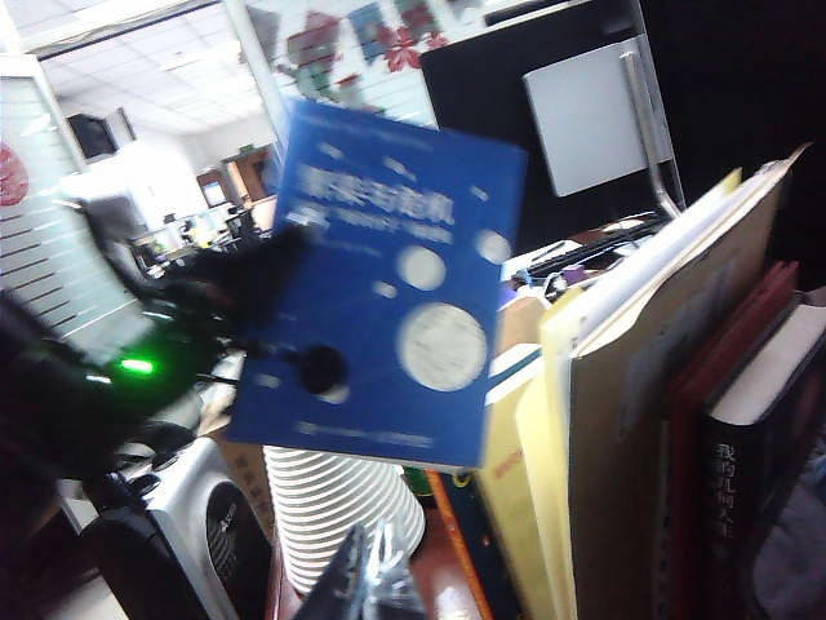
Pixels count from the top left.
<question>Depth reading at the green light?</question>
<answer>34 cm.</answer>
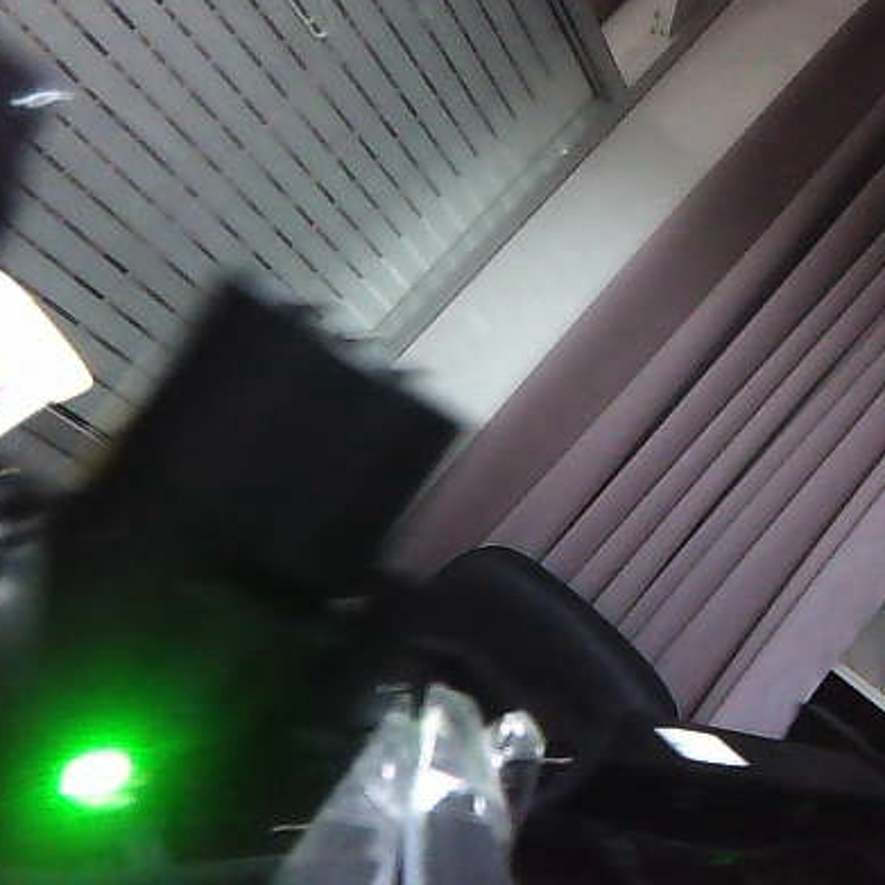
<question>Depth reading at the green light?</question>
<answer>18 cm.</answer>
